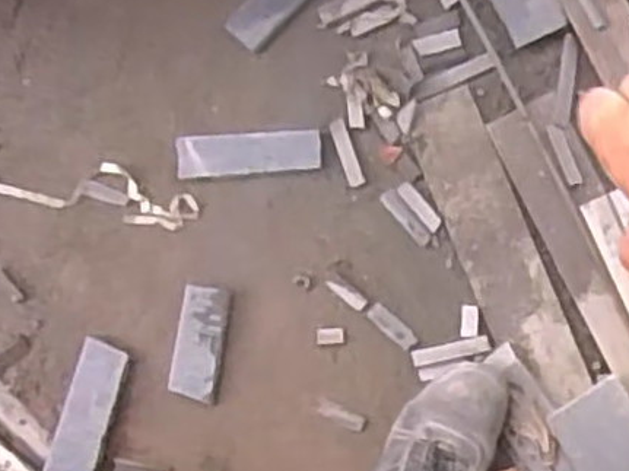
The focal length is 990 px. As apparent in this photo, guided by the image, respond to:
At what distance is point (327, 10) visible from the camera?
124.4cm

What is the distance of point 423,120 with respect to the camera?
4.015 ft

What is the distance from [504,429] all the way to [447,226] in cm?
25.9

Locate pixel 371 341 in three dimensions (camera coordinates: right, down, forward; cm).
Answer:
(7.3, 13.3, 122.7)

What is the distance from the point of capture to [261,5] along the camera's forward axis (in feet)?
4.099

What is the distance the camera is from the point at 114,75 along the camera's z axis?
50.48 inches

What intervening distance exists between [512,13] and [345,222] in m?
0.330

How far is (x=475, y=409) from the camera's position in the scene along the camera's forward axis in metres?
1.126

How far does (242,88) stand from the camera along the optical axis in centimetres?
126.0

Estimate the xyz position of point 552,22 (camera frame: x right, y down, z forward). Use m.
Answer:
(0.292, -0.260, 1.197)

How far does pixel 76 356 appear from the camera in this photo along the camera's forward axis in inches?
49.88

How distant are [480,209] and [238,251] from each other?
30.5 cm

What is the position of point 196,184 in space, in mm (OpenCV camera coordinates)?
(-140, -61, 1267)

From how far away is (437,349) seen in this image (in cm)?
121.0

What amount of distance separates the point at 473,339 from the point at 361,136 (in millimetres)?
286

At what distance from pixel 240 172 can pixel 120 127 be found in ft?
0.507

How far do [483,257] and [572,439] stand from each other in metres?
0.249

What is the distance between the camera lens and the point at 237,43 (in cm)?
125.3
